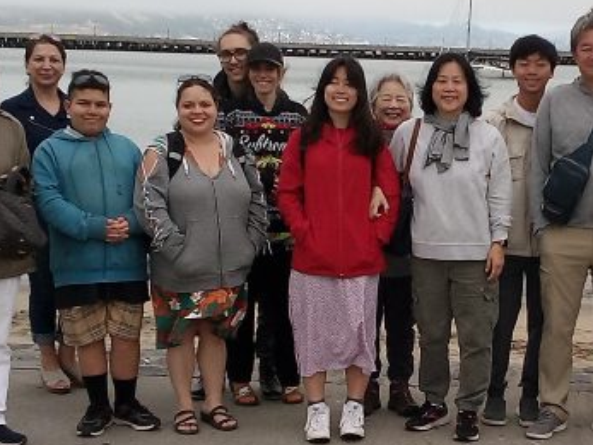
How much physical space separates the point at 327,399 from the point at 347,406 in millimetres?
780

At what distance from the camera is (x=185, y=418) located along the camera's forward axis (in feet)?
18.4

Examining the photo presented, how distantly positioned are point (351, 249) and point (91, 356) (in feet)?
4.64

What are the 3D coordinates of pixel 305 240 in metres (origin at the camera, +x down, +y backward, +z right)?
(0.09, -5.33, 0.05)

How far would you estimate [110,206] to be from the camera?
5.48 metres

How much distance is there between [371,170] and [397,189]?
17 cm

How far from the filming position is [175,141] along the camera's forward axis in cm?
561

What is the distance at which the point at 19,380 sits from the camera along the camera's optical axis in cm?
675

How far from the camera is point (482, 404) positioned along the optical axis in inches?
217

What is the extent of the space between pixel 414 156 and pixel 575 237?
881mm

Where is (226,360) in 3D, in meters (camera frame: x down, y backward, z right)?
(0.73, -5.94, -0.36)

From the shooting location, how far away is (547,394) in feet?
17.8

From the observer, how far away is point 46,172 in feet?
17.8

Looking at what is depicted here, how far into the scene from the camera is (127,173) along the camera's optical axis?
5540 millimetres

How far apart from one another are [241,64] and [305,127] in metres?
0.87

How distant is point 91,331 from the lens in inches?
218

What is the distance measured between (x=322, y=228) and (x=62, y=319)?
4.41ft

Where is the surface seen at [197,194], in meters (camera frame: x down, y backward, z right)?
(-0.13, -5.43, -0.46)
